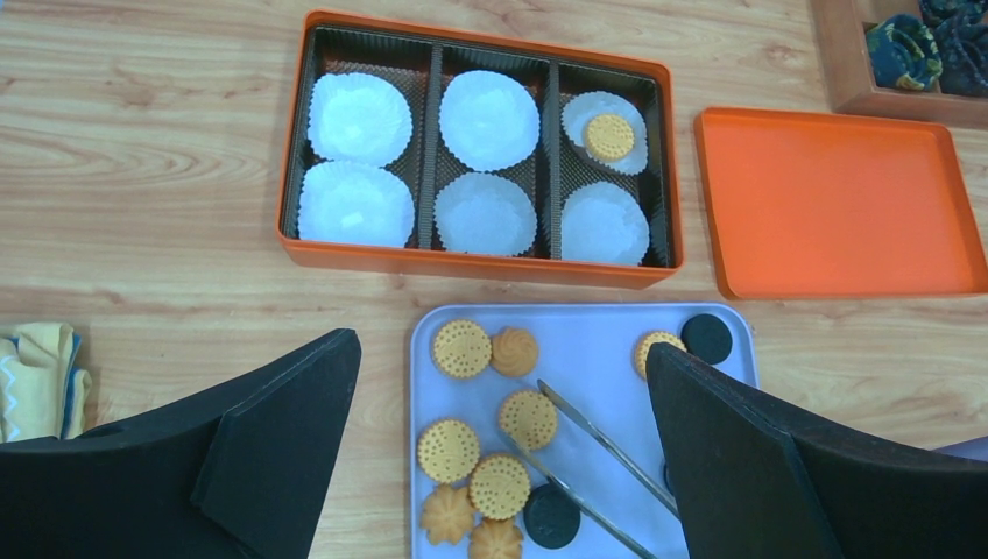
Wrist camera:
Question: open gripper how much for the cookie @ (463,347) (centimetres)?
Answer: roughly 4.8 centimetres

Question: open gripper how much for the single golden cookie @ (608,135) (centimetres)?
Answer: roughly 4.6 centimetres

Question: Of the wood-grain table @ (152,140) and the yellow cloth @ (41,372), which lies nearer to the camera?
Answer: The yellow cloth is closer.

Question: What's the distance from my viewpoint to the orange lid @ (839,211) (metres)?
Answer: It's 0.529 metres away.

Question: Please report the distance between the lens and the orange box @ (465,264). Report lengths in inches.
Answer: I'd say 15.5 inches.

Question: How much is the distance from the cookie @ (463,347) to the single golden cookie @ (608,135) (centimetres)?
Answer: Close to 23.4 centimetres.

